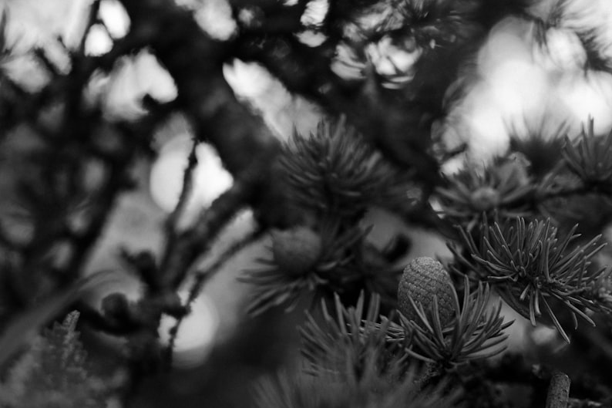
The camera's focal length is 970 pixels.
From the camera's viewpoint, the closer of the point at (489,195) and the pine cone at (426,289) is the pine cone at (426,289).
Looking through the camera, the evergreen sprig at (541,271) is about 15in away.
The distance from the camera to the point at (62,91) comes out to 21in.
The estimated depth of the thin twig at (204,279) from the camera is 18in.
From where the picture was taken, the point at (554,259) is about 15in away.
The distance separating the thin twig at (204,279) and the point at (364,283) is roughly 3in.
